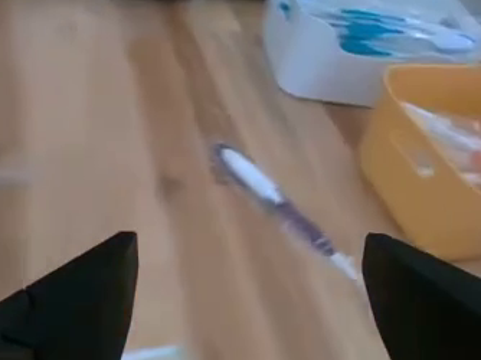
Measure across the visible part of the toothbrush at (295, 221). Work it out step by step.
True size ≈ 14.5 cm
Endpoints: (216, 144), (356, 281)
Size in the image = √((356 - 216)² + (281 - 144)²) = 196 px
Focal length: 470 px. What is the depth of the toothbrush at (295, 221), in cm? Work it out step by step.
Distance = focal length · true size / size in the image = 470 · 14.5 / 196 = 34.8 cm
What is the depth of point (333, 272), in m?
0.310
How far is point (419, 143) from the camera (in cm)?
32.3
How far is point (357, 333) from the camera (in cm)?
28.3
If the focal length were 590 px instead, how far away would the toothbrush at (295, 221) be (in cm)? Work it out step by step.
Distance = focal length · true size / size in the image = 590 · 14.5 / 196 = 43.6 cm
